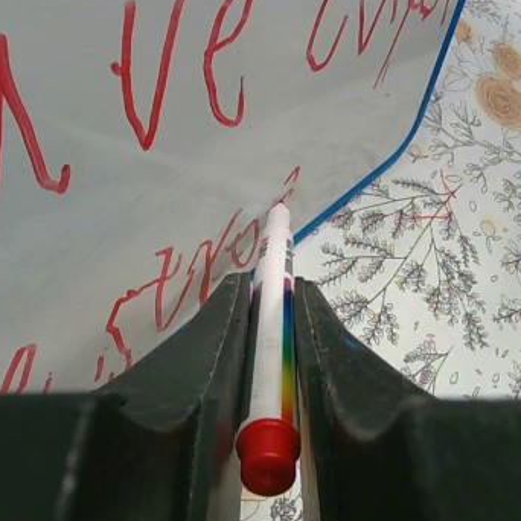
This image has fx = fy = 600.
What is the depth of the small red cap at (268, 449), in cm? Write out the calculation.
Real span ≈ 1.1 cm
Edge pixels: (268, 419), (268, 495)
Span in pixels = 495 − 419 = 76 px
Distance from the camera = focal length × real span ÷ span in pixels = 600 × 1.1 ÷ 76 = 8.7 cm
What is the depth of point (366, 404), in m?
0.072
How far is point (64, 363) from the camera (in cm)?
16.0
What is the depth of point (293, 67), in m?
0.170
